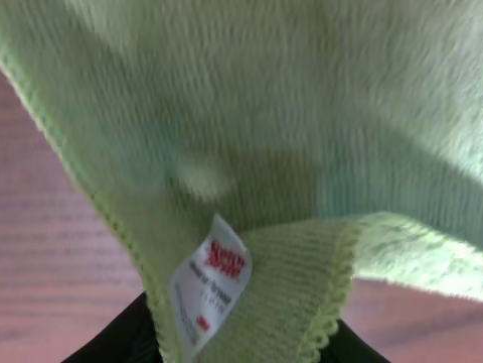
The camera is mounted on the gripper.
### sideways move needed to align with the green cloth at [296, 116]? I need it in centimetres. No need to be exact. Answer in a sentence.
Centering the tool tip on the green cloth at [296, 116] calls for a sideways translation of 2 centimetres to the right.

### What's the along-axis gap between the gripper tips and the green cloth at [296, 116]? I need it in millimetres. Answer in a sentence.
The approach depth from the fingertips to the green cloth at [296, 116] is about 14 millimetres.

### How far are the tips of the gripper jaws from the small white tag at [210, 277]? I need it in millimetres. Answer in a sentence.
The gap between the jaw tips and the small white tag at [210, 277] is about 11 millimetres.

